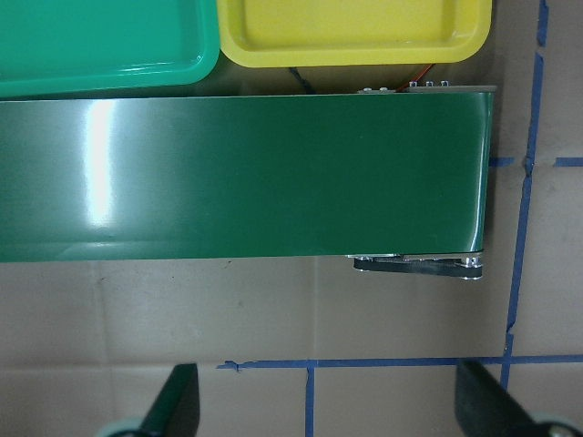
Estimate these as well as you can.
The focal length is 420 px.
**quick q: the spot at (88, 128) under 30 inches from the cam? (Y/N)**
Y

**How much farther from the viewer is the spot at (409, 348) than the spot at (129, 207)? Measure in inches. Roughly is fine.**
Around 5 inches deeper.

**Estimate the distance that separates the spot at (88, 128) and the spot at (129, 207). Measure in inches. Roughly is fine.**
The distance is about 3 inches.

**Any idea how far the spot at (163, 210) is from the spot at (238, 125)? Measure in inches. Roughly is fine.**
Roughly 4 inches in a straight line.

